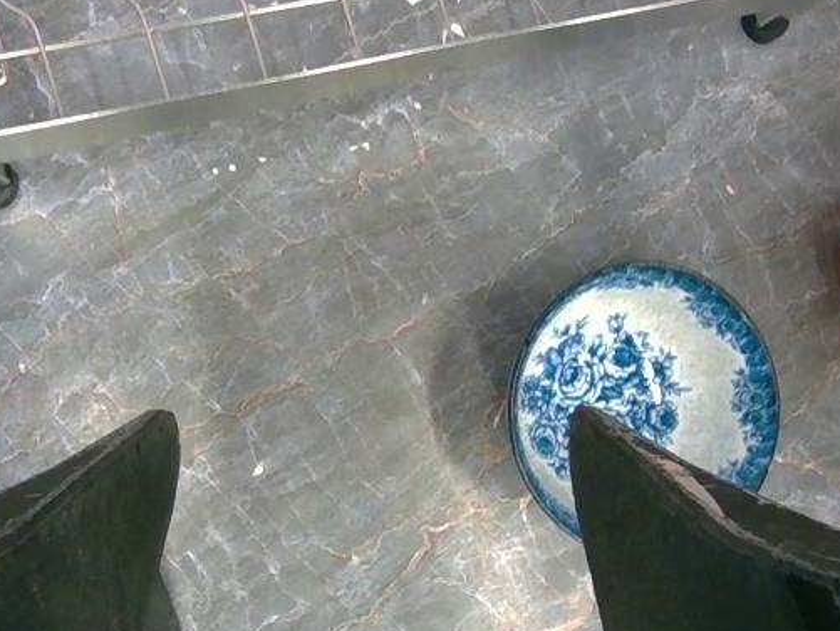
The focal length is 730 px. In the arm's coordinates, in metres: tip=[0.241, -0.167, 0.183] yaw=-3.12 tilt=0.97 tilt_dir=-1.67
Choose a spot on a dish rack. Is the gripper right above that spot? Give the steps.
Dish rack: pixel (99, 36)
Going straight down, the gripper lands at: (305, 405)
Error right in the picture ≈ -0.090 m
Error up in the picture ≈ 0.158 m
Picture right, in the arm's axes = (cos(yaw), sin(yaw)) = (cos(-3.12), sin(-3.12)) = (-1.000, -0.022)
Picture up, in the arm's axes = (-sin(yaw), cos(yaw)) = (0.022, -1.000)
Move = error right * picture right + error up * picture up = -0.090 * (-1.000, -0.022) + 0.158 * (0.022, -1.000) = (0.093, -0.156) m
Target = tip + move = (0.241, -0.167) + (0.093, -0.156) = (0.334, -0.323) m
Length of the move = sqrt(0.093^2 + (-0.156)^2) = 0.182 m
Lined up (within 0.02 m)? 0.182 >= 0.02, so no
